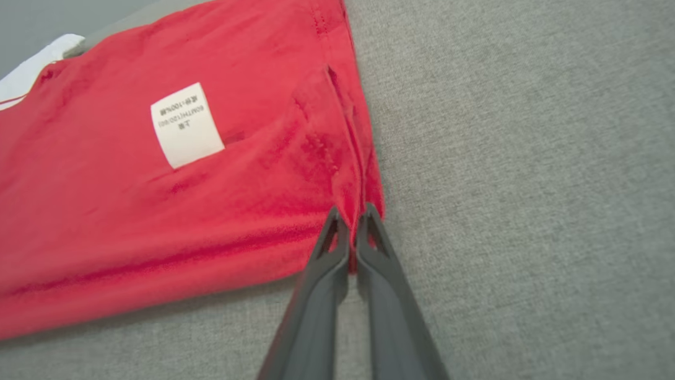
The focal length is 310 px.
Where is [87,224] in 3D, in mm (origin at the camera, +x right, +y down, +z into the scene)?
(-131, 18, 159)

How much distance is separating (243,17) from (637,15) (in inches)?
8.56

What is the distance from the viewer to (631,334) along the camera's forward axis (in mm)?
86

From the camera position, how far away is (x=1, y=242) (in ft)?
0.569

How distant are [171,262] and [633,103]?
0.203 m

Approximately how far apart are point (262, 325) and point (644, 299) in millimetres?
128

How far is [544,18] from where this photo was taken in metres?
0.145

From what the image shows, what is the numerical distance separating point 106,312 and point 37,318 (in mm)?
42

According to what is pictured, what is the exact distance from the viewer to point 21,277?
151 mm

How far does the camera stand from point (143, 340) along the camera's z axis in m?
0.132

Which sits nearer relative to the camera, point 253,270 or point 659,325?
point 659,325

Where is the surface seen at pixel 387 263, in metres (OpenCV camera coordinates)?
(0.013, 0.018, 0.076)

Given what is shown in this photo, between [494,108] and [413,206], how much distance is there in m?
0.056

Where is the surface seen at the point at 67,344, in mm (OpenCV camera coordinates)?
(-128, 73, 142)

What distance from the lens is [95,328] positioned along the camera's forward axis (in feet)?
0.460

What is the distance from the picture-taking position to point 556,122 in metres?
0.120

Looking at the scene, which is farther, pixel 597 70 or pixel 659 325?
pixel 597 70

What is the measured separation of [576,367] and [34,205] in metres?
0.273

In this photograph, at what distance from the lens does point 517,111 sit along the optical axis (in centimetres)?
12.7

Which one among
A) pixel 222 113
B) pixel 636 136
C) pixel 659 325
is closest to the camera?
pixel 659 325

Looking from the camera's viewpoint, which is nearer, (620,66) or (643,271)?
(643,271)

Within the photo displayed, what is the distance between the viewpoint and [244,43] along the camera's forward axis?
0.631ft

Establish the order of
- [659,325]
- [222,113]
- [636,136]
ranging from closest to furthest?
[659,325] → [636,136] → [222,113]
